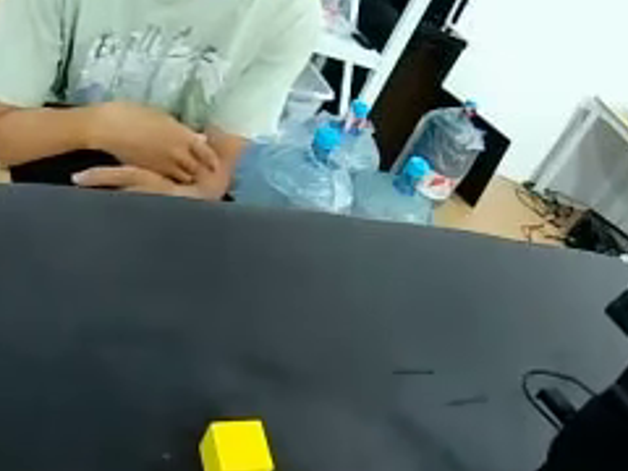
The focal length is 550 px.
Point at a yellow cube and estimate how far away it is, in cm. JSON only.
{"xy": [234, 451], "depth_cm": 28.5}
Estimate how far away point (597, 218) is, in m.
2.60
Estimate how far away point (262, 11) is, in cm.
66.2
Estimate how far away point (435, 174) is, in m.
2.15
